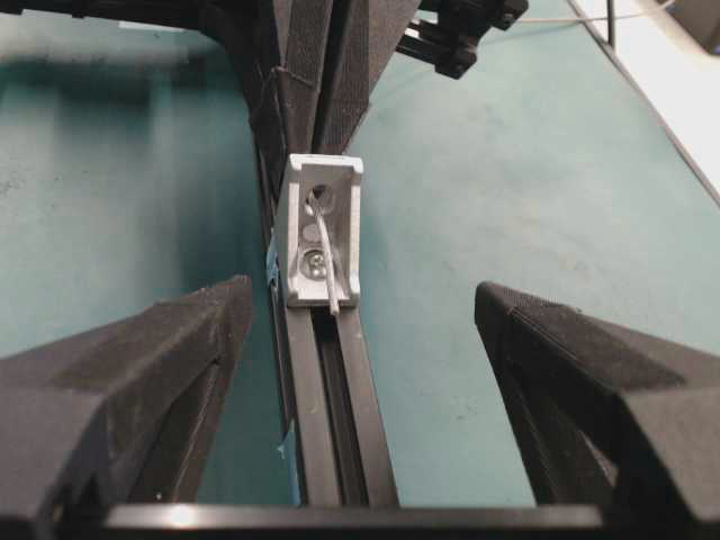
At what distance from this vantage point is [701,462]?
85mm

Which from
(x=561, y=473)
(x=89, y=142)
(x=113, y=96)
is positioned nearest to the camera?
(x=561, y=473)

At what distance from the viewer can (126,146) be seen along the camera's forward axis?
0.263m

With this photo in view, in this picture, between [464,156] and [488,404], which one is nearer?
[488,404]

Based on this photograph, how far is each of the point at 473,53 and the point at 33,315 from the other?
0.526 feet

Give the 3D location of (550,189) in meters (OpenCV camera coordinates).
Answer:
(0.085, -0.032, 0.300)

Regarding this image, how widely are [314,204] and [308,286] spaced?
22 millimetres

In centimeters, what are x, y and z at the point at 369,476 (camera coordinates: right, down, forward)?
(0.5, 4.5, 15.1)

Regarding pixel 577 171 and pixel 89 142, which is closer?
pixel 89 142

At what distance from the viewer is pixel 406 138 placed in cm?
30.5

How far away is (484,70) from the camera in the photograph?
0.360 metres

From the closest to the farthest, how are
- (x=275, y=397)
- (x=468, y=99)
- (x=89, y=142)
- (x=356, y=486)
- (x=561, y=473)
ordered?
(x=561, y=473)
(x=356, y=486)
(x=275, y=397)
(x=89, y=142)
(x=468, y=99)

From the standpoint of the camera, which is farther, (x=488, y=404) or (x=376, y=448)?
(x=488, y=404)

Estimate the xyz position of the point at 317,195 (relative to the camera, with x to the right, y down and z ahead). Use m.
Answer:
(-0.008, -0.018, 0.188)

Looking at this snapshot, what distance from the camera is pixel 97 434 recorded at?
3.46 inches

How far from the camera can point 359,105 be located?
18.7cm

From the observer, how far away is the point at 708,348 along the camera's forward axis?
25.2cm

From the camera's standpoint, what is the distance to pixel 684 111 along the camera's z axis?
0.375 meters

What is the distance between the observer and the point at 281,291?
185 millimetres

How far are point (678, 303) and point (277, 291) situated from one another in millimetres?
162

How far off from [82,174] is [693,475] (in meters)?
0.219

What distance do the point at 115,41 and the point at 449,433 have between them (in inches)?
8.72
